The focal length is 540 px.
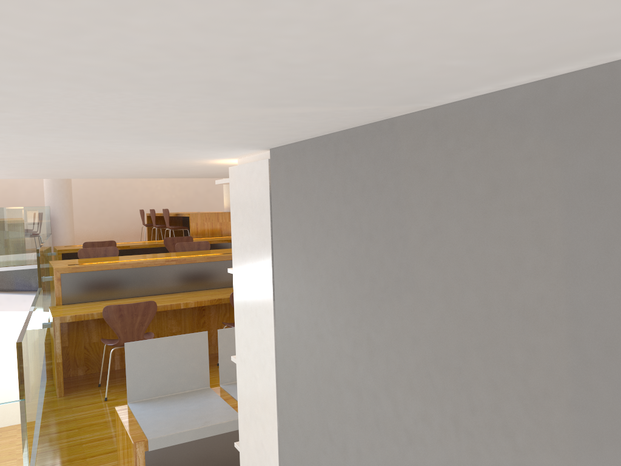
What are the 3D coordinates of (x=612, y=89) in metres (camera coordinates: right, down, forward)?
(0.38, -0.18, 0.68)

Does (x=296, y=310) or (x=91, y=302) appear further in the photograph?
(x=91, y=302)

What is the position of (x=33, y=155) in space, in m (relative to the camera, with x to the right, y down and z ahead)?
(-0.82, -0.23, 1.59)

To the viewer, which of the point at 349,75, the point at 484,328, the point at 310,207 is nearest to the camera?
the point at 349,75

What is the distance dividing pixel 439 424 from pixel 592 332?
1.25 feet

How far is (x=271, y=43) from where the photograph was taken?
559mm

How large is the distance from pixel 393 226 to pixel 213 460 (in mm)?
2521

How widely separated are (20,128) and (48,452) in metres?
2.67

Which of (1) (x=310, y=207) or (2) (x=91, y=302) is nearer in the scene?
(1) (x=310, y=207)

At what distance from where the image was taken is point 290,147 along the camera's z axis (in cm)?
148

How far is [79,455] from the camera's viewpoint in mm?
3048

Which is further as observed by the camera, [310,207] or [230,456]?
[230,456]

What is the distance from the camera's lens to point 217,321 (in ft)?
16.7

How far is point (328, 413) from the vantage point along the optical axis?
1.37 meters

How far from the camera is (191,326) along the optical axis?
4.97 metres

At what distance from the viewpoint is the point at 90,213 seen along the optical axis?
35.8 feet

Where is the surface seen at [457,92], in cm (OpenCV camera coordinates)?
(23, -22, 84)

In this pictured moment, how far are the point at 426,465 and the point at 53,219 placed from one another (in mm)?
9066

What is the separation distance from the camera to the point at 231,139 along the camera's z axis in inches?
52.9

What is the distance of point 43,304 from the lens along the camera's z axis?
4.46 metres

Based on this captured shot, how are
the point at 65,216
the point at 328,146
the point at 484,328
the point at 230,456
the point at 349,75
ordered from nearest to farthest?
the point at 349,75 → the point at 484,328 → the point at 328,146 → the point at 230,456 → the point at 65,216

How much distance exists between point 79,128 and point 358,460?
96 cm

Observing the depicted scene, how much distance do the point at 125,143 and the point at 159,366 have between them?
1.90 m
